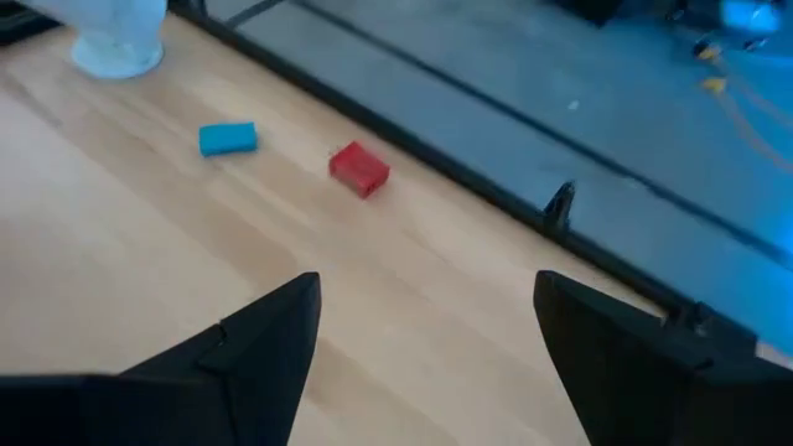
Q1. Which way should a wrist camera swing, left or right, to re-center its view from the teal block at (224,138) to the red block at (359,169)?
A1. right

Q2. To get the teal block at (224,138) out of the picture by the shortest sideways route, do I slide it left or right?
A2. left

